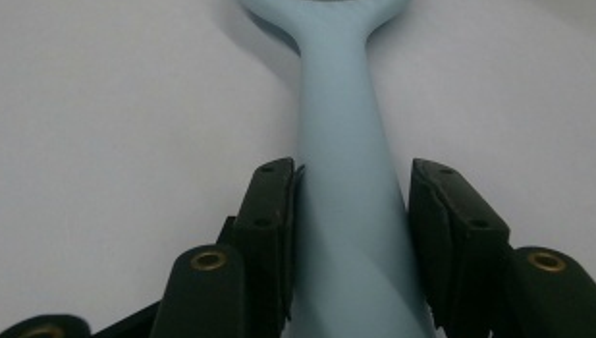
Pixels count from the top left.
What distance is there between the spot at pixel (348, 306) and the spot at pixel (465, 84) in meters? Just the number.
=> 0.103
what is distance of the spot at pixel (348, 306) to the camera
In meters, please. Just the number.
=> 0.070
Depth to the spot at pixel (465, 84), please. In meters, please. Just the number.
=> 0.143
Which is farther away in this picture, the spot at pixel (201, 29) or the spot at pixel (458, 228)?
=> spot at pixel (201, 29)
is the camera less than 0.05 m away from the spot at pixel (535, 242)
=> nope
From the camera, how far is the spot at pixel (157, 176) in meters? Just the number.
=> 0.126
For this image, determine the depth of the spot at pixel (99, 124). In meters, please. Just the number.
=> 0.136
